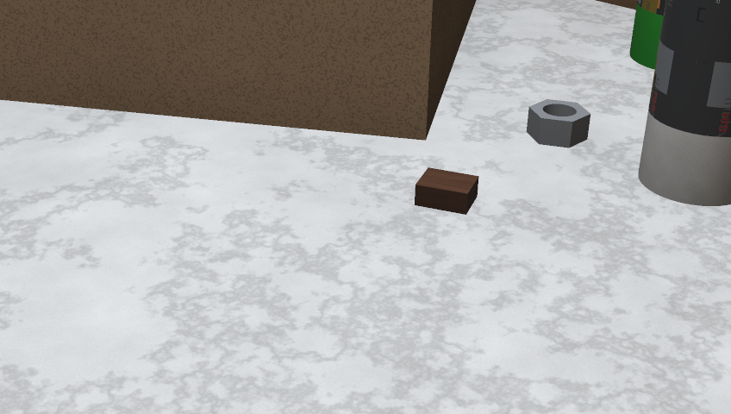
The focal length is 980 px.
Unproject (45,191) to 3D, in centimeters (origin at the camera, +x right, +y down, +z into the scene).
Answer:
(-17.1, -0.9, 52.4)

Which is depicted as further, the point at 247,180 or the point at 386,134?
the point at 386,134

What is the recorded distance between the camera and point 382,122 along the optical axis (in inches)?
23.31

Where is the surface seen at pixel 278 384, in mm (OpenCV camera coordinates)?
(-34, 69, 382)

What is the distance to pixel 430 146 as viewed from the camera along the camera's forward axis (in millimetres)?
584

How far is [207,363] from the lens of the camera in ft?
1.289

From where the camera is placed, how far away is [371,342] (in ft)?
1.336

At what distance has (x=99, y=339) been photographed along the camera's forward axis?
406 millimetres

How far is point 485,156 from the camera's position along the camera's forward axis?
57.3cm

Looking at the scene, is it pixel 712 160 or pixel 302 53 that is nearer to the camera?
pixel 712 160

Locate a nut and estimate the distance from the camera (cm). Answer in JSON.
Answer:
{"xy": [558, 123], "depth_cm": 58.0}

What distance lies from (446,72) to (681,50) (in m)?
0.208

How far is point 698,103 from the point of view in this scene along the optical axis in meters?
0.498

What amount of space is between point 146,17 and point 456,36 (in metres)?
0.234

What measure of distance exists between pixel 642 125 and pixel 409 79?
0.512 feet

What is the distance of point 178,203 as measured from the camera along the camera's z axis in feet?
1.685

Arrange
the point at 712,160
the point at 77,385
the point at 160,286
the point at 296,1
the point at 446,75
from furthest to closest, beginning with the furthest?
the point at 446,75
the point at 296,1
the point at 712,160
the point at 160,286
the point at 77,385

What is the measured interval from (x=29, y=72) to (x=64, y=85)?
0.078 feet
